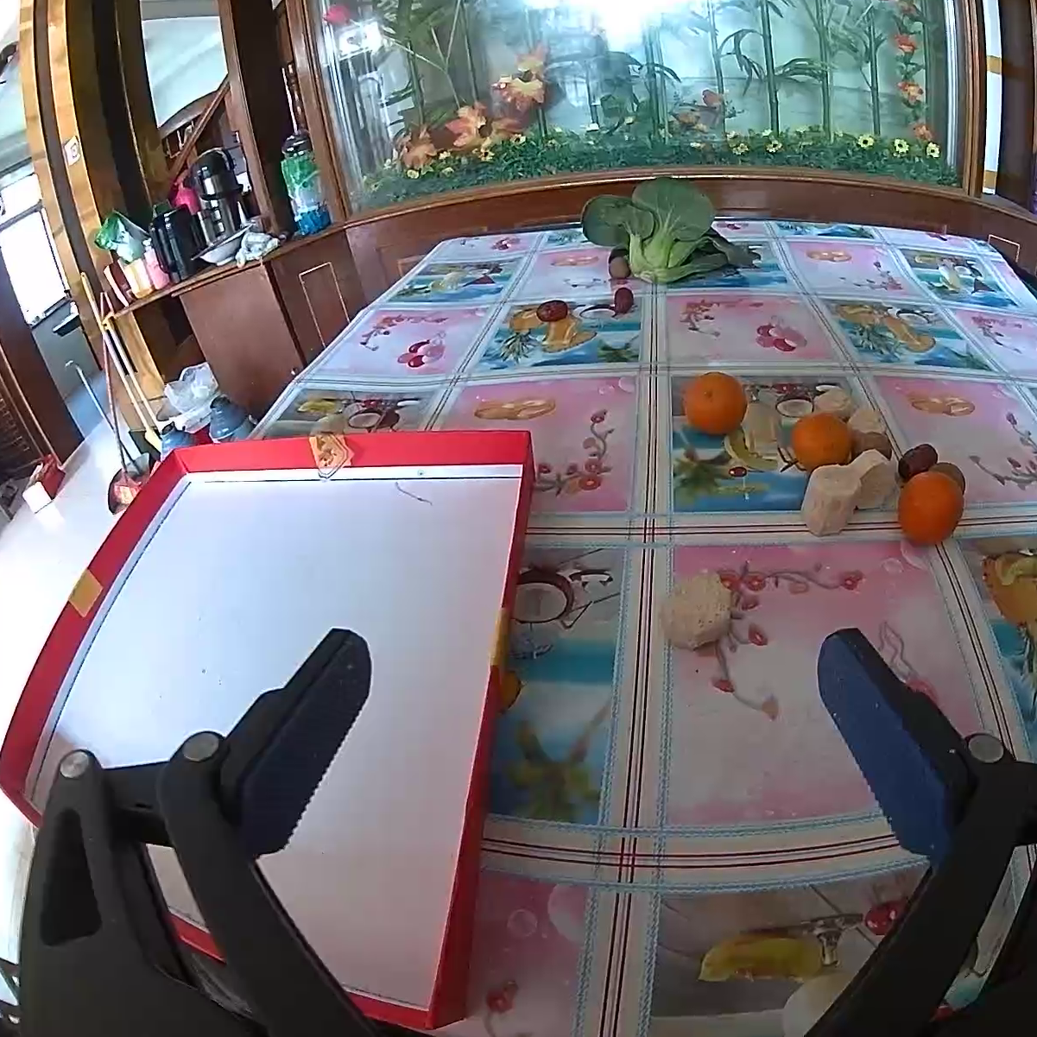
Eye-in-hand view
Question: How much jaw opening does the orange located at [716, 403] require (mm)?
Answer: About 36 mm.

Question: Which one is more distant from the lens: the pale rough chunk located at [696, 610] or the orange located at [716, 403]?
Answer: My answer is the orange.

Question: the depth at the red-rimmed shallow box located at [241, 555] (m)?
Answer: 0.246 m, roughly.

